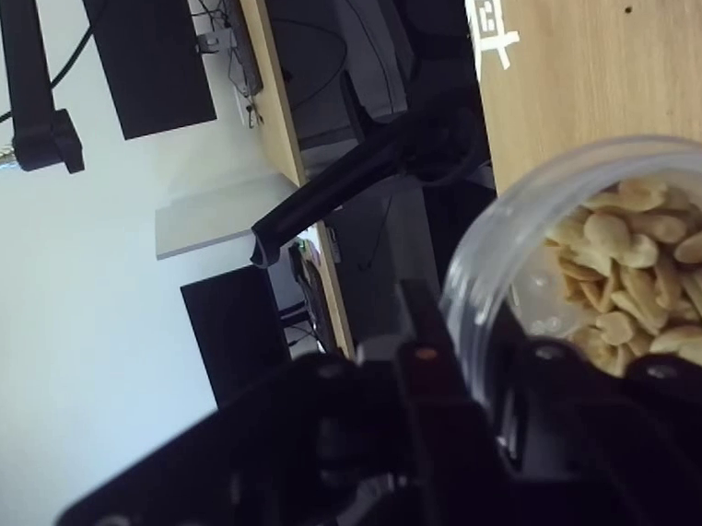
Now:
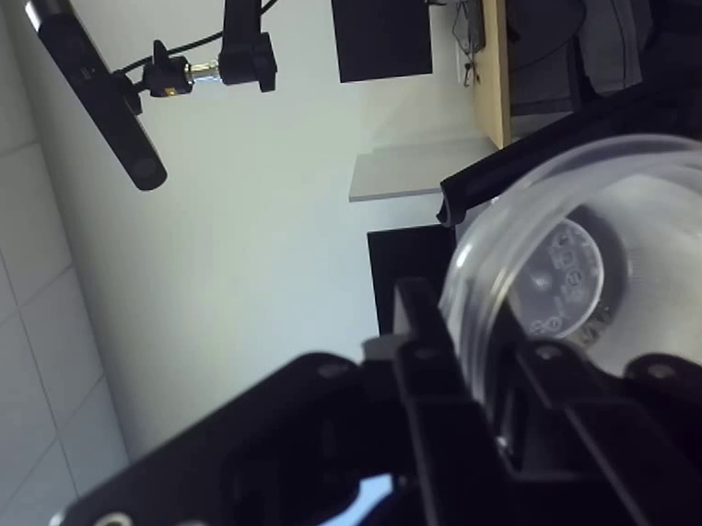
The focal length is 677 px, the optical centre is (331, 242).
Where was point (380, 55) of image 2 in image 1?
[162, 108]
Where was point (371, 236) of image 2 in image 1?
[185, 290]
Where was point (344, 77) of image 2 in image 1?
[127, 134]
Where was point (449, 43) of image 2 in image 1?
[227, 89]
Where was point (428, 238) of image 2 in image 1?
[242, 282]
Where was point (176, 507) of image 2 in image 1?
on the gripper
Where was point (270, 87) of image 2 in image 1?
[79, 167]
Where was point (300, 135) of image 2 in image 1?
[91, 200]
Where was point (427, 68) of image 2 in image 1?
[210, 115]
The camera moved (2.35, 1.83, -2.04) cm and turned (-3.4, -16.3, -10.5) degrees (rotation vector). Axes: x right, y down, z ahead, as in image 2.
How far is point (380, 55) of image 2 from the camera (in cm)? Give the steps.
In image 1: (162, 108)
Lens distortion: small
Corrected for the turn = (162, 108) rotated by (3.4, 16.3, 10.5) degrees = (386, 59)
Disparity in x = 386 − 380 = 6 px, too small to triangulate
Estimated depth ≈ 254.6 cm
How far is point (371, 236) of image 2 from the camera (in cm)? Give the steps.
In image 1: (185, 290)
Lens distortion: small
Corrected for the turn = (185, 290) rotated by (3.4, 16.3, 10.5) degrees = (376, 240)
Disparity in x = 376 − 371 = 5 px, too small to triangulate
Estimated depth ≈ 304.7 cm
